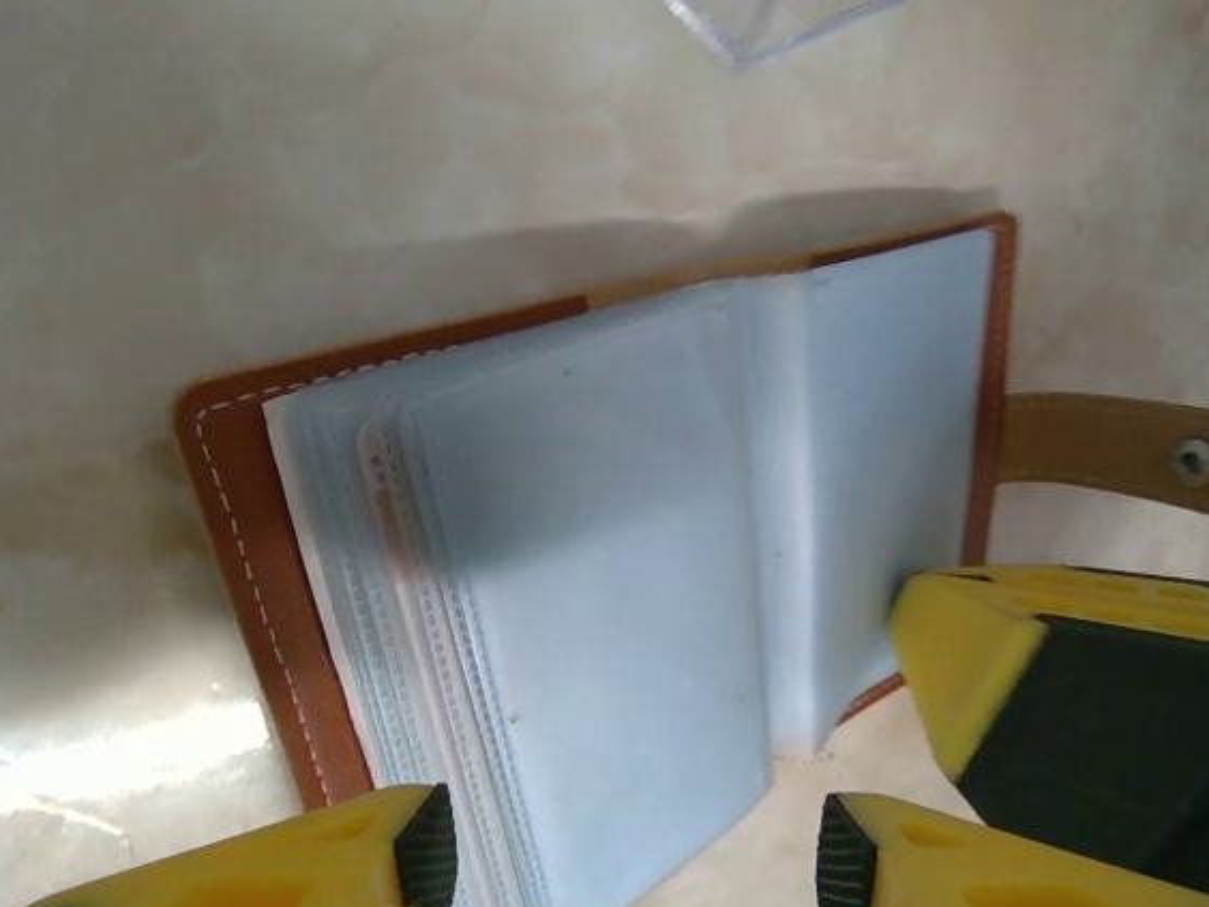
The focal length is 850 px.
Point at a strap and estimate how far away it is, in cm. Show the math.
Position in the image: (1117, 451)
Opposite edges: (1125, 494), (1140, 399)
Size in the image = √((1140 − 1125)² + (494 − 399)²) = 96 px
Real size ≈ 2.0 cm
Depth = focal length × real size ÷ size in the image = 850 × 2.0 ÷ 96 = 17.7 cm
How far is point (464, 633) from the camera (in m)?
0.11
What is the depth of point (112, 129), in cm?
9.1
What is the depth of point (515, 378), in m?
0.11
